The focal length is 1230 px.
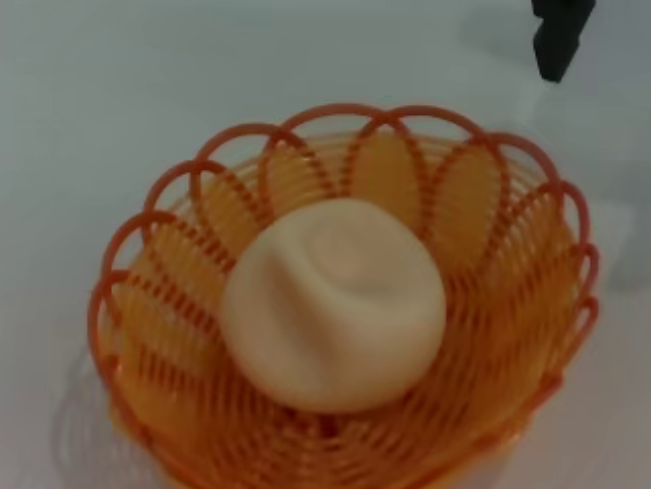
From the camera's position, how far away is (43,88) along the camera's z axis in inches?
20.12

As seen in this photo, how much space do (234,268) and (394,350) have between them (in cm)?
5.3

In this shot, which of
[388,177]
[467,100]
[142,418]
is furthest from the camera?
[467,100]

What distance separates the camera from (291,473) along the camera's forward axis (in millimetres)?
334

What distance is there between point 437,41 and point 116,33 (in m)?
0.15

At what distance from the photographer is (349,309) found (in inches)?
13.62

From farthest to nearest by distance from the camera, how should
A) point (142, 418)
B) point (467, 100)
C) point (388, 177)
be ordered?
point (467, 100), point (388, 177), point (142, 418)

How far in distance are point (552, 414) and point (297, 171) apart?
111mm

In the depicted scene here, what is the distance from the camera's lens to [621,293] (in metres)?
0.43

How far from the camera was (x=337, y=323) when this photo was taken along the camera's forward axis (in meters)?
0.34

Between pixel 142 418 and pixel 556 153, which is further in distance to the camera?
pixel 556 153

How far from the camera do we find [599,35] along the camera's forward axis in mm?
583

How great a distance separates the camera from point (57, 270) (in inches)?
16.40

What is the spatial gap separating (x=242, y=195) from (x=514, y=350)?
9.9cm

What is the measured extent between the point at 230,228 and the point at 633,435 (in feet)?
0.45

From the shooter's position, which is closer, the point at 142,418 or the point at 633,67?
the point at 142,418

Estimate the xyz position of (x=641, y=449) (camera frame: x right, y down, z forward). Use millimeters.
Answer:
(92, 59, 372)

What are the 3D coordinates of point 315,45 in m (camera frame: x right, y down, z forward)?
(-0.004, -0.090, 0.557)

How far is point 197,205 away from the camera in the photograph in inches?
15.05

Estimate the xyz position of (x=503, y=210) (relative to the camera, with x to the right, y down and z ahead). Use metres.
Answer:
(0.057, -0.011, 0.397)

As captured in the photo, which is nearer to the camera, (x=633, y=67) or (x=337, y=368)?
(x=337, y=368)

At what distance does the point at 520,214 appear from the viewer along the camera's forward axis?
1.284ft

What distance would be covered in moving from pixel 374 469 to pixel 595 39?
30.8 centimetres
